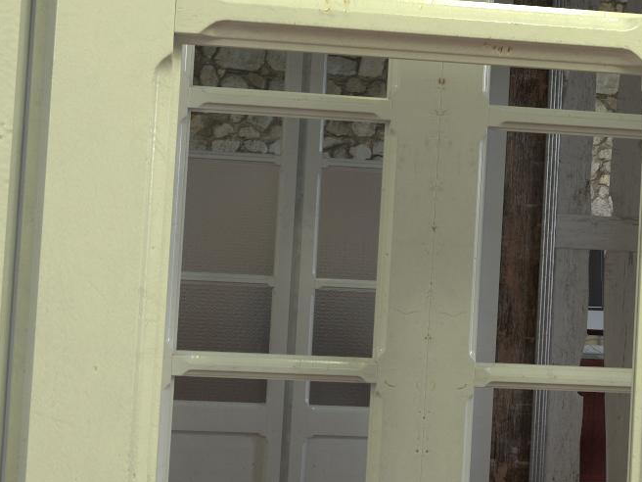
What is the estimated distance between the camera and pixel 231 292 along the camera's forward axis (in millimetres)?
2967

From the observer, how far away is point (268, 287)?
2.98 meters

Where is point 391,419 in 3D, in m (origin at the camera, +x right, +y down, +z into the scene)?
(0.12, 0.29, 1.49)

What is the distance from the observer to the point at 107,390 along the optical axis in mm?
570

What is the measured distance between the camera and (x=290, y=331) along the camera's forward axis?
302cm

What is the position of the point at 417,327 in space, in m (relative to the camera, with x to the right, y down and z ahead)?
(0.16, 0.14, 1.48)

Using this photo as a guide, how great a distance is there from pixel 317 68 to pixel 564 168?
37.1 inches

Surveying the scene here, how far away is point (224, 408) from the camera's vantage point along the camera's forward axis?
2.99 metres

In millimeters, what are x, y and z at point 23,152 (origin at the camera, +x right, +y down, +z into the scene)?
(-205, -60, 586)

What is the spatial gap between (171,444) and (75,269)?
254 cm

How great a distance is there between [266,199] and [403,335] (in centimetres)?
154

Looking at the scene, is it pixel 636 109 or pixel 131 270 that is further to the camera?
pixel 636 109

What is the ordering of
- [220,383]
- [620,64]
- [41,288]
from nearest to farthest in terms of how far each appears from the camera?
[41,288], [620,64], [220,383]

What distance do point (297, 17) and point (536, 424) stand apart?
2.79m

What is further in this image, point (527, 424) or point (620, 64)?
point (527, 424)

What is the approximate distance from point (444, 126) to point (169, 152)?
0.94 meters

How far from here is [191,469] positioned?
3.01 m

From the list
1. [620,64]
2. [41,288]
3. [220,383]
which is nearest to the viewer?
[41,288]

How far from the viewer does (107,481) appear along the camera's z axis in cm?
57

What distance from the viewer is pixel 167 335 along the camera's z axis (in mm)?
1432

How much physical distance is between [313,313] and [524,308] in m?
0.74

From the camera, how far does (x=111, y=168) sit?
556mm

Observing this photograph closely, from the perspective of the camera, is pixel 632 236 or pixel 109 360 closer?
pixel 109 360
